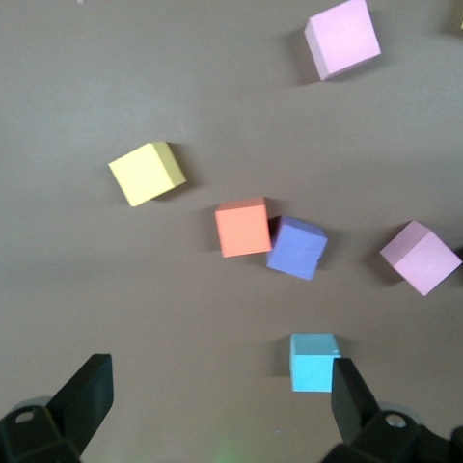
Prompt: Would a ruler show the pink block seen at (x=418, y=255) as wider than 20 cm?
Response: No

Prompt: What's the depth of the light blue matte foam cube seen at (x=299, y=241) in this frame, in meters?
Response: 0.469 m

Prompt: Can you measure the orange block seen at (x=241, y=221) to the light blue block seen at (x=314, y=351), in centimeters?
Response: 21.4 cm

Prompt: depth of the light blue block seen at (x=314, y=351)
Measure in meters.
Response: 0.521 m

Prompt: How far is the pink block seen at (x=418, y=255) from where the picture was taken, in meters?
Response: 0.462 m

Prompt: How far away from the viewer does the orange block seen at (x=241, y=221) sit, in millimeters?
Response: 464 mm

